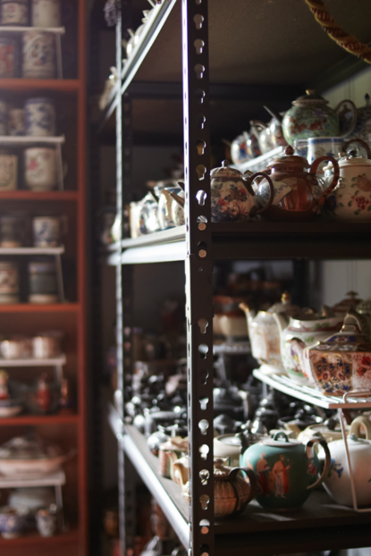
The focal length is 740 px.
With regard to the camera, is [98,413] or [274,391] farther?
[98,413]

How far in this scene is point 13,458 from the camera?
2.69 meters

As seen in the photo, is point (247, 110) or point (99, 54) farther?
point (99, 54)

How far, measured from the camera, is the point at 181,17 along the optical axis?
1.37m

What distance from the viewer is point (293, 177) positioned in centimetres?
123

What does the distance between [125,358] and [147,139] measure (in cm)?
101

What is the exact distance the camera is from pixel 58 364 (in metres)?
2.80

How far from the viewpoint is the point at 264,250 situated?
1206 millimetres

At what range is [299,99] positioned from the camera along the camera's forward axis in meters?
1.52

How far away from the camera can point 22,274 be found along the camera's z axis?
291cm

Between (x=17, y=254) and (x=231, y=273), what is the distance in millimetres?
846

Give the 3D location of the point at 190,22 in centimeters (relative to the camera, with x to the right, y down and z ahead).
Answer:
(1, -41, 118)

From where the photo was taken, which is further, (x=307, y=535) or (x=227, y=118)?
(x=227, y=118)

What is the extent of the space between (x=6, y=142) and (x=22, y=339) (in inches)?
28.7

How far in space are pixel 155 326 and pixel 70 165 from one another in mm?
731

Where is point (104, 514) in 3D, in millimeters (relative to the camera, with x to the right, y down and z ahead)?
(-304, 884, 2790)

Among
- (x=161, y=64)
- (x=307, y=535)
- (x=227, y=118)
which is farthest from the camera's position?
(x=227, y=118)

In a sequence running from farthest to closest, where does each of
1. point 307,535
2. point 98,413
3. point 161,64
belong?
1. point 98,413
2. point 161,64
3. point 307,535

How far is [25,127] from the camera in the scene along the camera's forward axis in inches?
110

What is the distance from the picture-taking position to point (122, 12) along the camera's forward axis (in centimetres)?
209

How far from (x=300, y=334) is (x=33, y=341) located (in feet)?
5.06

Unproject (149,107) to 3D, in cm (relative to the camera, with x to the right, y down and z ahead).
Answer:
(-11, -54, 233)

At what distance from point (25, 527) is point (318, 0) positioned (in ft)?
7.24
